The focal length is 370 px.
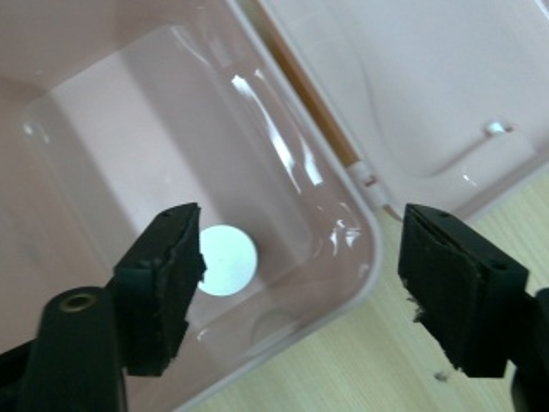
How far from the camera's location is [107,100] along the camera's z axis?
0.880ft

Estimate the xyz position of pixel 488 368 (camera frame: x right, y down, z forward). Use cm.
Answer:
(4.2, 3.2, 7.3)

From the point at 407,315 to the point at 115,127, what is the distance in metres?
0.25

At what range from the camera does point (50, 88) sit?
0.26 meters

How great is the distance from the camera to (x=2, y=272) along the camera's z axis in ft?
0.60

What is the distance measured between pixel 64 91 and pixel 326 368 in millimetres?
274

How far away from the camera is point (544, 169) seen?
166mm

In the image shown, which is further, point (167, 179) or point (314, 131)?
point (167, 179)

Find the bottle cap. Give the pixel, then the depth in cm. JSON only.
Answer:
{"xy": [227, 260], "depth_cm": 20.8}

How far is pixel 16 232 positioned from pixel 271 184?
0.16 m

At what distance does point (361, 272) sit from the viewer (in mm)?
144

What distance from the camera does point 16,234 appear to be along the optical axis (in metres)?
0.21

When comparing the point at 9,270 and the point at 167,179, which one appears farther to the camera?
the point at 167,179

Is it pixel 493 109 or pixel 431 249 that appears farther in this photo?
pixel 493 109

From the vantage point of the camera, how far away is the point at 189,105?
27.2 cm

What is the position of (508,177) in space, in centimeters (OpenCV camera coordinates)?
(10.6, -1.3, 17.0)

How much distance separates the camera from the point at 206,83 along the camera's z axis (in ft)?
0.90

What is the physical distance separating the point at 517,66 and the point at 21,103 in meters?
0.31
